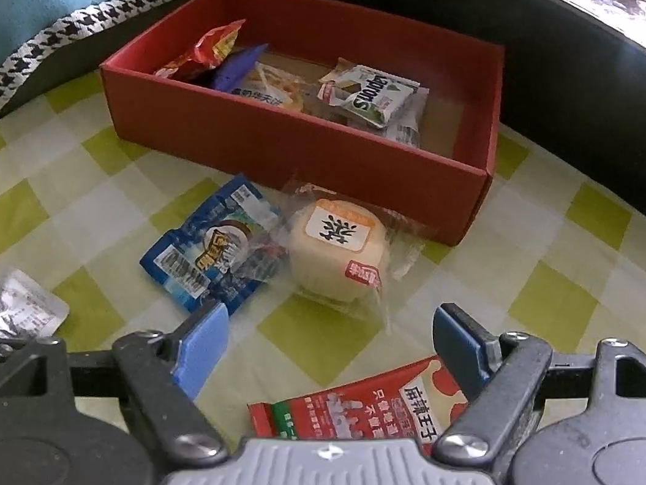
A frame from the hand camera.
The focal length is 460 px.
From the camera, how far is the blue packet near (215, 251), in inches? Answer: Roughly 10.6 in from the viewpoint.
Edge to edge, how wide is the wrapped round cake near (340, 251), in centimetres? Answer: About 5.5 cm, judging by the image.
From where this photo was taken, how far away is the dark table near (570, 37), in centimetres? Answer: 31.2 cm or so.
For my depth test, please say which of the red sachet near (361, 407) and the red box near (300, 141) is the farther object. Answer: That would be the red box.
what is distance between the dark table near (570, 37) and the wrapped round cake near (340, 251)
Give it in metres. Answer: Looks like 0.256 m.
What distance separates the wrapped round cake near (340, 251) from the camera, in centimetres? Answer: Roughly 24.3 cm.
